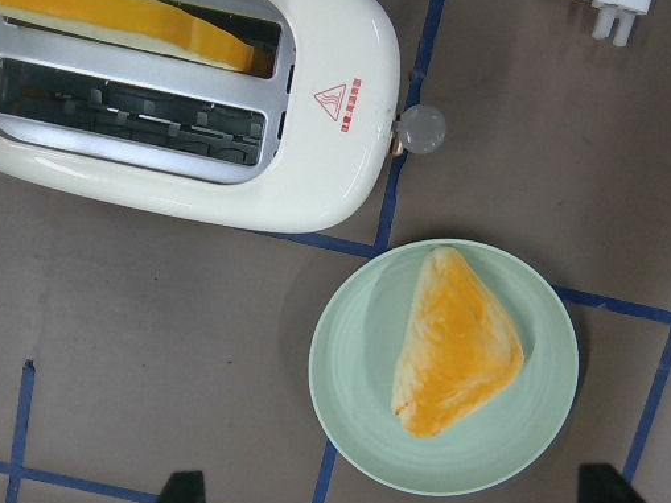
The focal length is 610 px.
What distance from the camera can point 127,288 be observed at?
470 mm

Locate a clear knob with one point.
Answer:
[419, 130]

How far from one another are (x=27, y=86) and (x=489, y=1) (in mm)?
303

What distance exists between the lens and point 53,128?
0.298 meters

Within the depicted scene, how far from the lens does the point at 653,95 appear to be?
1.429 ft

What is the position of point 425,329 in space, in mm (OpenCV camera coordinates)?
(63, 54, 425)

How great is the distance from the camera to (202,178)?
0.981ft

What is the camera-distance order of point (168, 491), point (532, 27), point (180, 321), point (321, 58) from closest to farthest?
point (168, 491) < point (321, 58) < point (532, 27) < point (180, 321)

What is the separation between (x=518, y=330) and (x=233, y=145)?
265mm

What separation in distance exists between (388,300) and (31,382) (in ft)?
0.948

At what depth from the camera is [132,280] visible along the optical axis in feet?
1.537

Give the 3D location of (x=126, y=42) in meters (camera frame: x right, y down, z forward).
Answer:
(-0.089, -0.089, 0.261)

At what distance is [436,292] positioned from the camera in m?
0.424

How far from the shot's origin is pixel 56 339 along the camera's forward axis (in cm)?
47.8

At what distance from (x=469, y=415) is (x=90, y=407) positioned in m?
0.299

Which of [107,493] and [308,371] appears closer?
[308,371]

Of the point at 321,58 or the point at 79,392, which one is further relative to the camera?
the point at 79,392

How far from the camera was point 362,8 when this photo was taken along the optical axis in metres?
0.282
